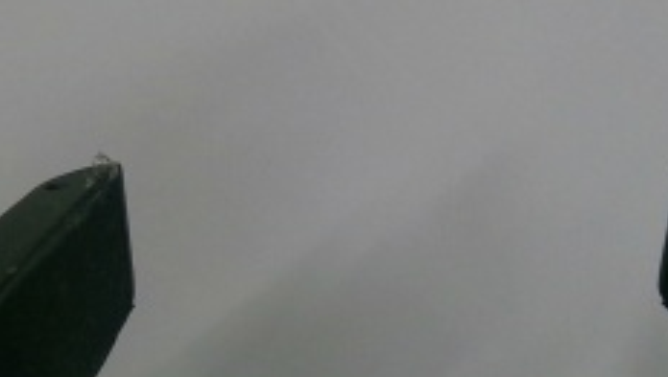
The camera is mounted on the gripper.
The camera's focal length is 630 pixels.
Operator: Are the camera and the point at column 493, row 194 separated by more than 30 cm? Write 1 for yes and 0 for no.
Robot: 0
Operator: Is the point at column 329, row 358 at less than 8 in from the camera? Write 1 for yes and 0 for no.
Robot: 1
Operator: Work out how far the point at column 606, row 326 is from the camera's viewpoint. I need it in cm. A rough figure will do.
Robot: 13 cm
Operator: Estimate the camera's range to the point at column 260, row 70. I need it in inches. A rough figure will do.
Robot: 7 in
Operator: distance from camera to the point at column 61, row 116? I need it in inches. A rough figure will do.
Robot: 7 in
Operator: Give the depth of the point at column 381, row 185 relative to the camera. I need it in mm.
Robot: 153 mm
